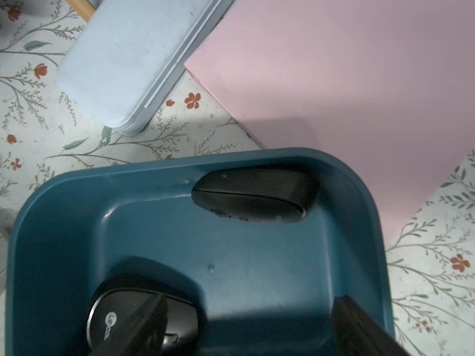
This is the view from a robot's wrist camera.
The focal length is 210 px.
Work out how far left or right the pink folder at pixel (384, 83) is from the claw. 5 inches right, approximately.
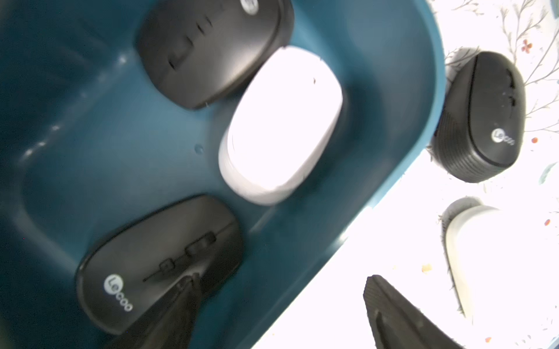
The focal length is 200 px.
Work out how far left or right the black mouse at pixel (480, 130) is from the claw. 5 inches right, approximately.
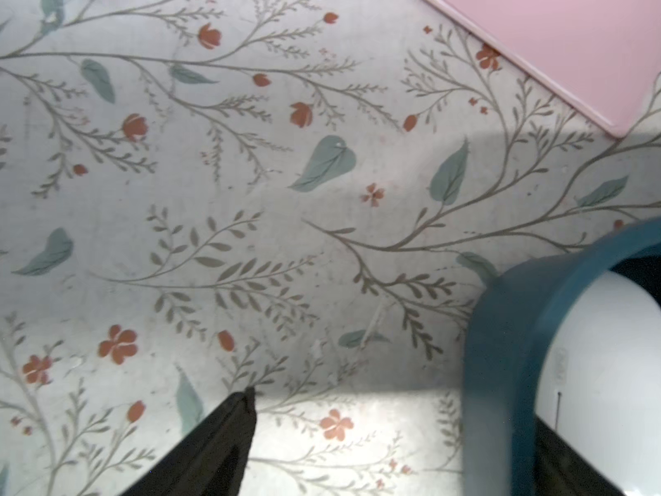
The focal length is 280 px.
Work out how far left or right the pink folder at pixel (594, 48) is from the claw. 4 inches right, approximately.
